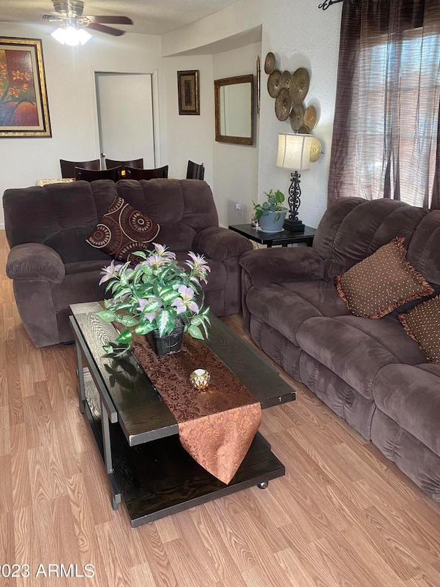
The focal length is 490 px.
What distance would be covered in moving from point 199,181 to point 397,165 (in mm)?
1592

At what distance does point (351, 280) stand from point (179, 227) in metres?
1.56

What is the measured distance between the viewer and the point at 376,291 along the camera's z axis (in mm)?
2544

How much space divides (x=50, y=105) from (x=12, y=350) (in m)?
4.13

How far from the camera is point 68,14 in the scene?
15.3ft

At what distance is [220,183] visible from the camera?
639 cm

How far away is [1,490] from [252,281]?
176 centimetres

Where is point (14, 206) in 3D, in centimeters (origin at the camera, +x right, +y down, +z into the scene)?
(-141, -60, 335)

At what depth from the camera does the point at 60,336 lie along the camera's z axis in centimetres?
311

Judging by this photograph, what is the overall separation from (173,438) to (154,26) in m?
5.34

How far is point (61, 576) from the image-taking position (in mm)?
1606

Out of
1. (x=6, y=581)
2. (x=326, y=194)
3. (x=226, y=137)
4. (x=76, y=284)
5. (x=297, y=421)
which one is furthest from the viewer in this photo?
(x=226, y=137)

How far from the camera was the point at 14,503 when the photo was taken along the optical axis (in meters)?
1.90

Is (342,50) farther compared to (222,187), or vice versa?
(222,187)

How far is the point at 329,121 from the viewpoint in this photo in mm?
3631

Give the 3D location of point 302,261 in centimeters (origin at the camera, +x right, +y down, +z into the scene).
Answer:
(53, -20, 312)

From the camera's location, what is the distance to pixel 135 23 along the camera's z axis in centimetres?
562

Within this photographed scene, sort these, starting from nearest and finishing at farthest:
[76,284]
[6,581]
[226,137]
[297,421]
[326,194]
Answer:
[6,581]
[297,421]
[76,284]
[326,194]
[226,137]

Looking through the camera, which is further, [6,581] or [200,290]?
[200,290]

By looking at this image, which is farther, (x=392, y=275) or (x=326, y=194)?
(x=326, y=194)

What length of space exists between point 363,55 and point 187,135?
3.72m

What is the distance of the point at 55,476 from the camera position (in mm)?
2043

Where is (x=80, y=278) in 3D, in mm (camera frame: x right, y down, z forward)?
(-883, -95, 3092)
